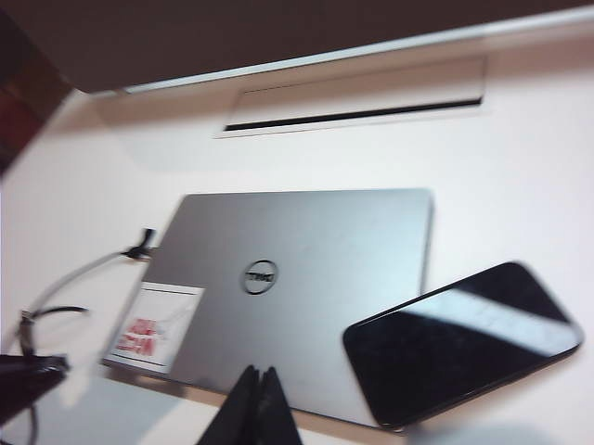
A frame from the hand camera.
**Question:** What is the distance between the camera and the phone at x=459, y=338? [mm] Number only.
**Answer:** 321

**Question:** Teleop here, how wide is the phone at x=459, y=338 so I can set the jaws? [mm] Number only.
**Answer:** 83

**Question:** In the real world, how long is the phone at x=459, y=338? [mm] Number only.
**Answer:** 162

